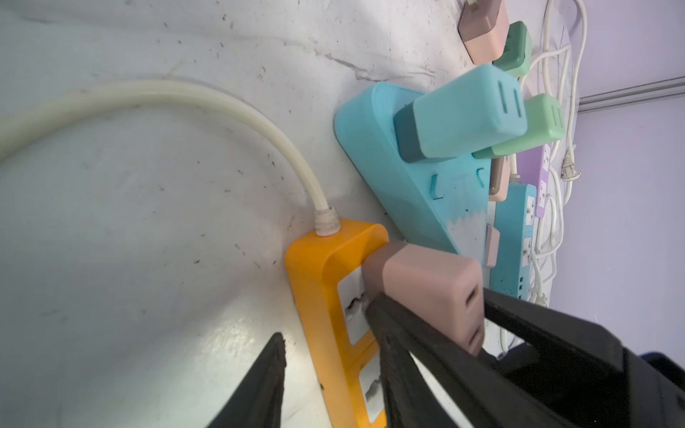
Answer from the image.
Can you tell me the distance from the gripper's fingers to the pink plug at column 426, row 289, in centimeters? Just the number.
4.1
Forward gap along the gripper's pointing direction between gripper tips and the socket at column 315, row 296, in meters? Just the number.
0.023
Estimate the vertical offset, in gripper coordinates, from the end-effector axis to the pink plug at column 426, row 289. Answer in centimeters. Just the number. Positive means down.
-2.0
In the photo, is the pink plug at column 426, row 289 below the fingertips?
no
